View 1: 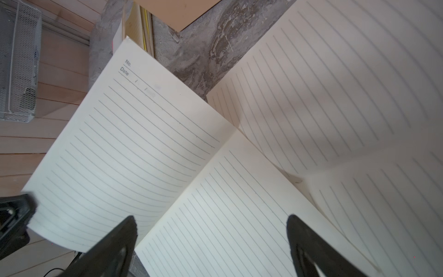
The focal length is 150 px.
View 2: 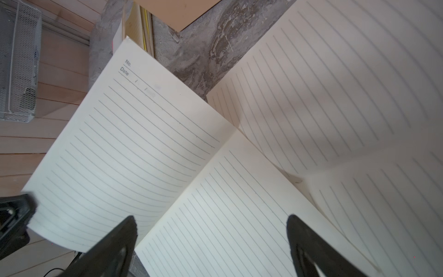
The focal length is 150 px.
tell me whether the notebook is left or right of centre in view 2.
right
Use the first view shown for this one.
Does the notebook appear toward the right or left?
right
